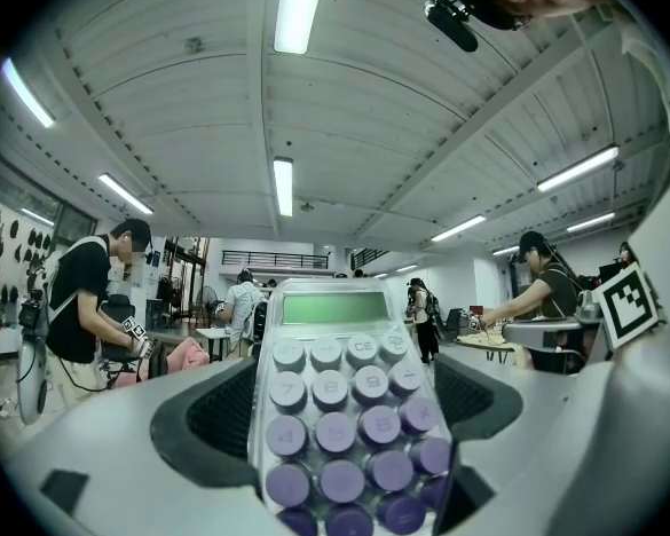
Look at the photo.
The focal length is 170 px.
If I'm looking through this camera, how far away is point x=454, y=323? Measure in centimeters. The depth is 368.6 centimeters.
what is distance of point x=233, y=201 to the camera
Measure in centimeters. 280.4 centimeters, roughly.
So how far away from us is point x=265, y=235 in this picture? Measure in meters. Somewhere near 4.040 meters.
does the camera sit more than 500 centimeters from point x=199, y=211 no
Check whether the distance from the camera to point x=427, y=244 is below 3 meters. no
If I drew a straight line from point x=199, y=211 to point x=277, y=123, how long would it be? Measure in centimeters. Estimated: 275.2 centimeters.
